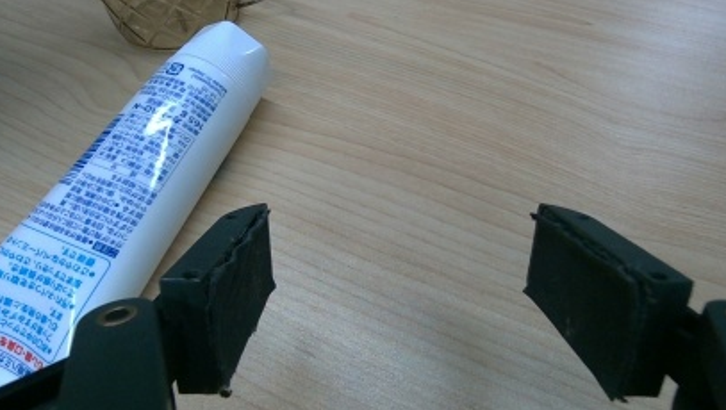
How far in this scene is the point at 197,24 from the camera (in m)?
0.214

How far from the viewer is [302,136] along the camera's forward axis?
0.596ft

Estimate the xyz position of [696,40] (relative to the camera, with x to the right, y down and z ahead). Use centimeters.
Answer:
(20.2, -10.0, 23.0)

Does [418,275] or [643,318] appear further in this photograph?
[418,275]

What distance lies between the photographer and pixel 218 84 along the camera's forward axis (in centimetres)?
15.2

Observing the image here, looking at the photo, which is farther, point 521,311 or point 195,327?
point 521,311

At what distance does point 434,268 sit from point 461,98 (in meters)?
0.098

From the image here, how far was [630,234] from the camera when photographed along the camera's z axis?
152 millimetres

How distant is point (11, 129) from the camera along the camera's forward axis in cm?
18.3

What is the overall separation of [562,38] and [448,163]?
130 millimetres

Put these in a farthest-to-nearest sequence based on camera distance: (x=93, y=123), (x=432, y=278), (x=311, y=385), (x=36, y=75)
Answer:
1. (x=36, y=75)
2. (x=93, y=123)
3. (x=432, y=278)
4. (x=311, y=385)

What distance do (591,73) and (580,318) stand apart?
0.182m

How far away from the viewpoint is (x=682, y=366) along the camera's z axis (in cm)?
6.4

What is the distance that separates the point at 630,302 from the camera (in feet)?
0.217

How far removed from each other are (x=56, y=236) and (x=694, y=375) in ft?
0.536

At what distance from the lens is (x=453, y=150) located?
177 millimetres

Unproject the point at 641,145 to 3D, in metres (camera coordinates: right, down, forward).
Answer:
(0.131, -0.028, 0.180)

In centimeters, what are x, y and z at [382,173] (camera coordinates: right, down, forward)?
(0.9, -1.4, 16.9)

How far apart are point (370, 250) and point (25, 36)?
0.798 ft

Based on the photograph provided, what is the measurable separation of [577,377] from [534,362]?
0.013m

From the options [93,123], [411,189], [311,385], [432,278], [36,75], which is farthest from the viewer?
[36,75]

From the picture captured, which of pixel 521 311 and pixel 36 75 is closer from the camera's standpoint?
pixel 521 311

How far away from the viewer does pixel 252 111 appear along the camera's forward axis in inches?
6.83
